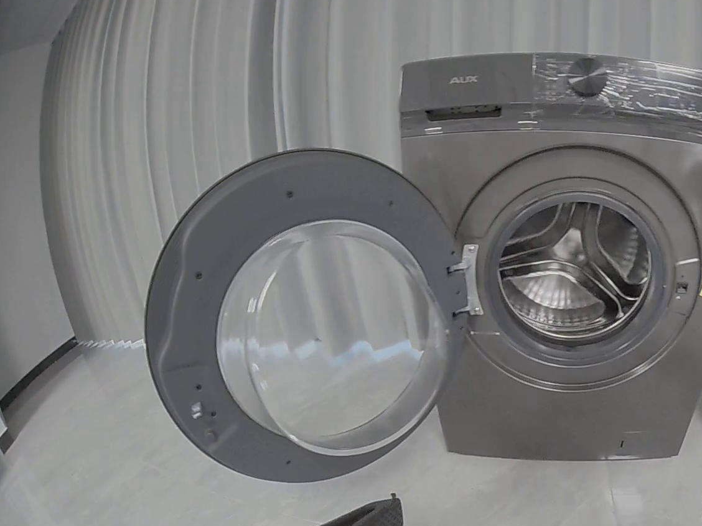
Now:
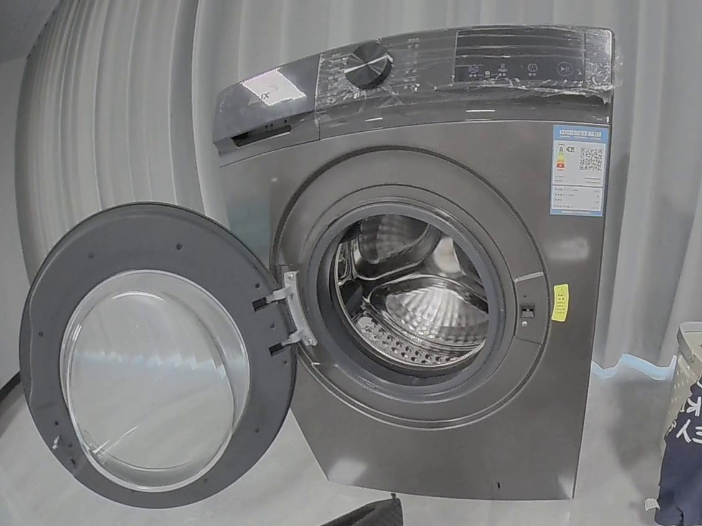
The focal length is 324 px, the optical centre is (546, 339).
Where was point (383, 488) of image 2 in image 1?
[505, 455]
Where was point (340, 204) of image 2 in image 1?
[540, 189]
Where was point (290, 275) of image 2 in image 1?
[470, 248]
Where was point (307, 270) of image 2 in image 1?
[490, 244]
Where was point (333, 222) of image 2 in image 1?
[532, 204]
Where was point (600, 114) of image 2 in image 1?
out of view
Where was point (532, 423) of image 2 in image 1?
[665, 383]
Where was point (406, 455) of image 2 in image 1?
[544, 418]
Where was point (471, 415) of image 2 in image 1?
[617, 377]
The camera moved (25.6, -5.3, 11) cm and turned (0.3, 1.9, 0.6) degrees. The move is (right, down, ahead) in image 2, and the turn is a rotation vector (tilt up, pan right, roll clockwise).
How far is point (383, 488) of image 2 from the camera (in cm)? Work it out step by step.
Same point in image 1: (505, 455)
Lens distortion: too large to triangulate
Estimated depth ≈ 66.1 cm
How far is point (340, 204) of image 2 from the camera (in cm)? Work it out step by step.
Same point in image 1: (540, 189)
Lens distortion: too large to triangulate
Estimated depth ≈ 38.4 cm
